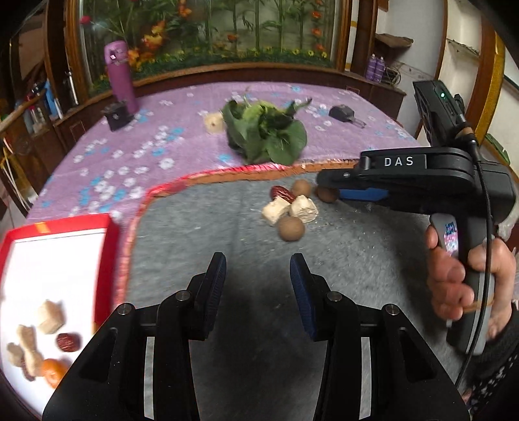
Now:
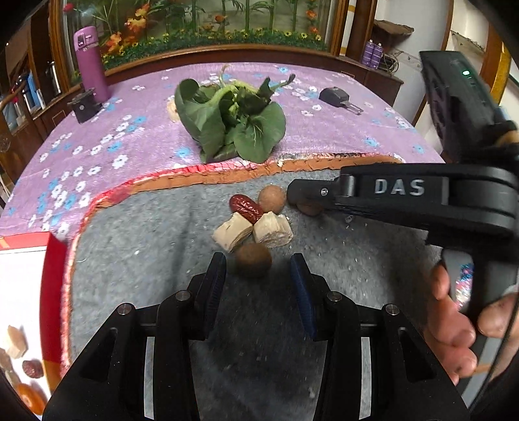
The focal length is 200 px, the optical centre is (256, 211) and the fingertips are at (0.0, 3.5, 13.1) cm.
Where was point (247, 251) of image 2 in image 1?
[287, 221]
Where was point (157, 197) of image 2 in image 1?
[212, 188]
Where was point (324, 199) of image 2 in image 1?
[346, 181]
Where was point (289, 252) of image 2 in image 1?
[315, 226]
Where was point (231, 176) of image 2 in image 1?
[268, 175]
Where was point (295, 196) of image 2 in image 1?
[323, 181]
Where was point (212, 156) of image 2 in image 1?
[252, 160]
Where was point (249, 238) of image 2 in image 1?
[286, 214]
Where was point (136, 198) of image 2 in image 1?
[194, 188]
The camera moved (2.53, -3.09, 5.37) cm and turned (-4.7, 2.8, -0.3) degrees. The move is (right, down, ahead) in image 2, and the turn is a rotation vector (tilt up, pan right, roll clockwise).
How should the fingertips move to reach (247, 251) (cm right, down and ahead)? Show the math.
In image 1: (287, 221)
Lens distortion: small
Corrected for the turn = (287, 221) rotated by (4.7, -2.8, 0.3) degrees = (277, 205)
Parallax in y = 205 - 251 = -46 px
Pixels from centre = 205 - 211 = -6 px
Depth = (focal length × move down - pixels from centre × move ahead) / parallax = (200 × (-3.09) - (-6) × 5.37) / (-46) = (-618 - (-32.22)) / (-46) = -585.78 / (-46) = 12.7 cm
Right of the camera = (x - centre x) × depth / focal length = (247 - 256) × 12.7 / 200 = -0.6 cm
Down from the camera = (y - centre y) × depth / focal length = (251 - 211) × 12.7 / 200 = 2.5 cm
From the fingertips = (right, down, depth) - fingertips = (-0.6, 2.5, 12.7) - (0.0, 3.5, 13.1) = (-0.6, -1.0, -0.4) cm
Between the fingers? yes
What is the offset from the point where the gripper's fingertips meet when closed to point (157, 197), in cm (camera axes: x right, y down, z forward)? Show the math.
In image 1: (212, 188)
Lens distortion: too large to triangulate
Depth by eye ≈ 15.4 cm
Right of the camera ≈ -8.4 cm
Down from the camera ≈ -1.3 cm
From the fingertips = (right, down, depth) - fingertips = (-8.4, -1.3, 15.4) - (0.0, 3.5, 13.1) = (-8.4, -4.8, 2.3) cm
Between the fingers? no
